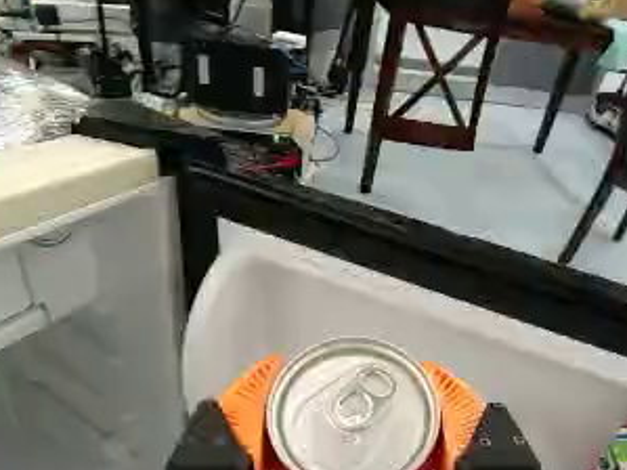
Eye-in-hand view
| depth of the red can located at (x=355, y=441) | 16.1 centimeters |
| the spot at (x=468, y=462) distance from lens | 12.8 centimeters |
| the spot at (x=118, y=43) distance from lens | 226.1 centimeters |
| straight-line distance the spot at (x=118, y=43) to the spot at (x=468, y=462) | 244.0 centimeters |
| viewer distance to the spot at (x=181, y=248) | 37.8 centimeters |
| the spot at (x=173, y=275)/the spot at (x=313, y=30) closer to camera | the spot at (x=173, y=275) |
